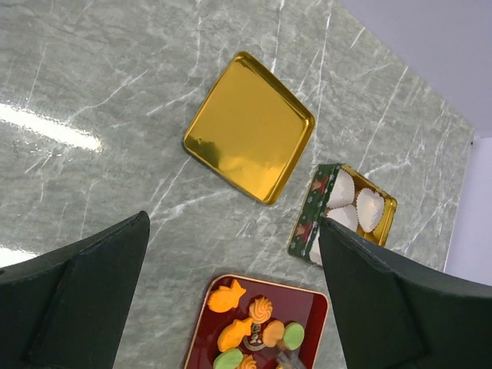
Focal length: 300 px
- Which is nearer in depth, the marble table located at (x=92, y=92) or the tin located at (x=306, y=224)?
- Closer: the marble table
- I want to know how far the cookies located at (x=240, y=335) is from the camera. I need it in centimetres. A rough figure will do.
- Approximately 44 cm.
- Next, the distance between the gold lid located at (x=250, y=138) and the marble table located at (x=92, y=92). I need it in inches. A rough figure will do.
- approx 9 in
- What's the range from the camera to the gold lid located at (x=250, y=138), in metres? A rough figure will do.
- The gold lid located at (x=250, y=138) sits about 0.46 m away.
